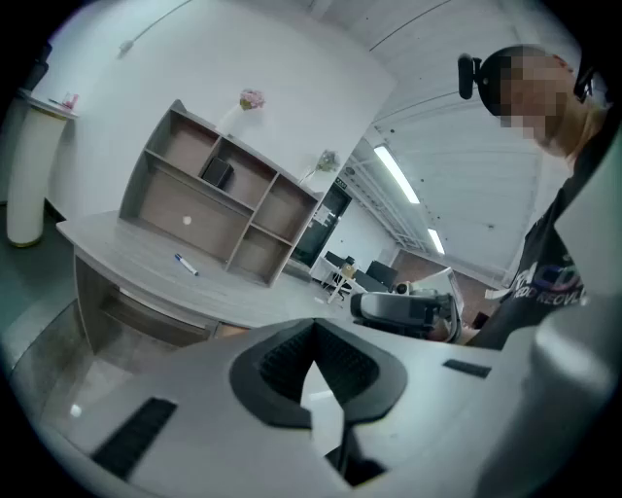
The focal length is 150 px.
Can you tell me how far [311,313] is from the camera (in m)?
2.022

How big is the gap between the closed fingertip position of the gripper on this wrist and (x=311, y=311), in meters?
2.177

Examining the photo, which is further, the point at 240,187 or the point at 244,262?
the point at 244,262

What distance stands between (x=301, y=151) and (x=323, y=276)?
10.788ft

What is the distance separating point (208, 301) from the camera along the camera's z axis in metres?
0.375

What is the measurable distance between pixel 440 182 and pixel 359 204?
7.128ft

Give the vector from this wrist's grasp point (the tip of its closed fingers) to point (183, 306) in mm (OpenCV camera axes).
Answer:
(-339, 101, 183)

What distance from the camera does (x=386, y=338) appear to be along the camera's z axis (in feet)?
0.233

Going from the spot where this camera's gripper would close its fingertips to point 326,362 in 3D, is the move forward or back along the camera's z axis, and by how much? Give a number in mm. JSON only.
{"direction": "back", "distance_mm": 23}

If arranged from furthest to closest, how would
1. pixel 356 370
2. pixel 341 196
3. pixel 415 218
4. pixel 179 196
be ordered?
pixel 341 196 → pixel 415 218 → pixel 179 196 → pixel 356 370

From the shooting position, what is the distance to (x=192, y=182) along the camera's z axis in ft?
1.681

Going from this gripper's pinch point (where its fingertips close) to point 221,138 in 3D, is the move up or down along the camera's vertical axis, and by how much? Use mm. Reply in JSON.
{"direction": "up", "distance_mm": 476}

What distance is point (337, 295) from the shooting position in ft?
11.567

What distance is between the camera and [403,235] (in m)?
3.843

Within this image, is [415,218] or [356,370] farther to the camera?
[415,218]

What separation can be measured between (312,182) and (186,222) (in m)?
0.668

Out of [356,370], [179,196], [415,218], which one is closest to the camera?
[356,370]

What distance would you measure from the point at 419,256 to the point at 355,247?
2.040 metres

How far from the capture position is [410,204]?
247.8 cm

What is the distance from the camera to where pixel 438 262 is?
324.8 centimetres

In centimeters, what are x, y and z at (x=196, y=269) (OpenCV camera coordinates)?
(-42.9, 8.5, 46.8)

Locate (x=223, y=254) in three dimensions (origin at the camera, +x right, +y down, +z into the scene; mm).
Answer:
(-441, 35, 673)

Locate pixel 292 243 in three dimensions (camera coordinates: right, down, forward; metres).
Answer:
(-0.088, -0.018, 0.693)

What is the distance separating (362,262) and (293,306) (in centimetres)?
273.7

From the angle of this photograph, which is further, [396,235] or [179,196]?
[396,235]

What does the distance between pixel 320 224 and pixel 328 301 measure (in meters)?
1.748

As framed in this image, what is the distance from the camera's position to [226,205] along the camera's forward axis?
1.998 feet
